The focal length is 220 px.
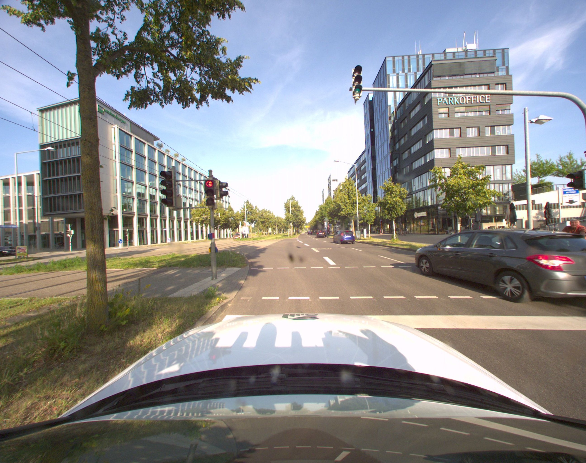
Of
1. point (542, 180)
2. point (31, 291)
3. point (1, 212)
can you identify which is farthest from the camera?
point (1, 212)

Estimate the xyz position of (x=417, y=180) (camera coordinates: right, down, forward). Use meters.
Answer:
(24.03, -9.86, 43.69)

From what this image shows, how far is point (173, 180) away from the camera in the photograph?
664cm

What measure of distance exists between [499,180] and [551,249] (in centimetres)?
4319

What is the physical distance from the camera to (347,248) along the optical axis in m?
17.4

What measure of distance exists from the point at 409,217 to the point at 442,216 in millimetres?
6025

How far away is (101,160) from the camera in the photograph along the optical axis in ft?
10.3

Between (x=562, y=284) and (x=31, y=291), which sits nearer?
(x=562, y=284)

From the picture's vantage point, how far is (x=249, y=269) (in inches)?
349

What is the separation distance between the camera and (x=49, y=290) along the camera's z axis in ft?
19.7

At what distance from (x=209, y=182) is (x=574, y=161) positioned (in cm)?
6420

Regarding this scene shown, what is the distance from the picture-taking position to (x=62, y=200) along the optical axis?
44.1 metres

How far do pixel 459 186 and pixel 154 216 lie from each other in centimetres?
6210

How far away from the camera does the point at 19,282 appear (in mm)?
7340

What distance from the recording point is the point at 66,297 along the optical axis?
5124mm

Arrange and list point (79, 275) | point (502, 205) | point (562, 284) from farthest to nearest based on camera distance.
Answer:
point (502, 205) > point (79, 275) > point (562, 284)

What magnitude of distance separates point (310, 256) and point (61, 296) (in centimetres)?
979

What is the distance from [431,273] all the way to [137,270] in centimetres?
1109

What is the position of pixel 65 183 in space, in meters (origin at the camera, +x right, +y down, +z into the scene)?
(-46.37, -9.13, 43.89)

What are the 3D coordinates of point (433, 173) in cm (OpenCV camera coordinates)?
(847, -350, 1362)

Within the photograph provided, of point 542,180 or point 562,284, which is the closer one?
point 562,284

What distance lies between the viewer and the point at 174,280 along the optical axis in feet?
22.7

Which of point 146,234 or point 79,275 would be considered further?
point 146,234
